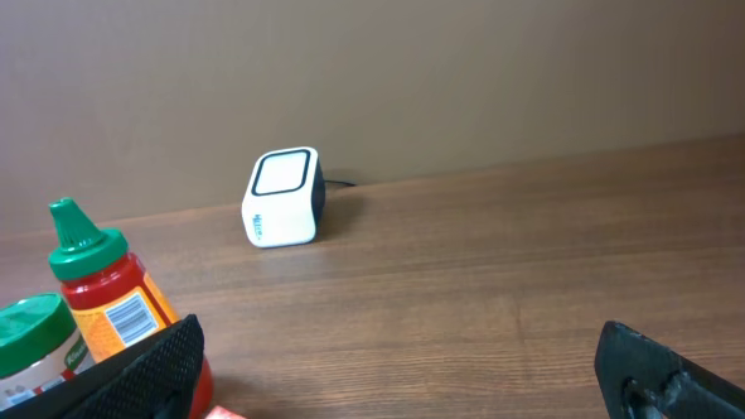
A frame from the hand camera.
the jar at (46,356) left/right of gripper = left
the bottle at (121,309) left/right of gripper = left
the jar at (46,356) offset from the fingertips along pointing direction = 142 mm
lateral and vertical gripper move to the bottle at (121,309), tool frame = left 175 mm, then down 103 mm
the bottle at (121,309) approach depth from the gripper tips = 127 mm
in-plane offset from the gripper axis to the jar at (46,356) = left 255 mm, then down 158 mm
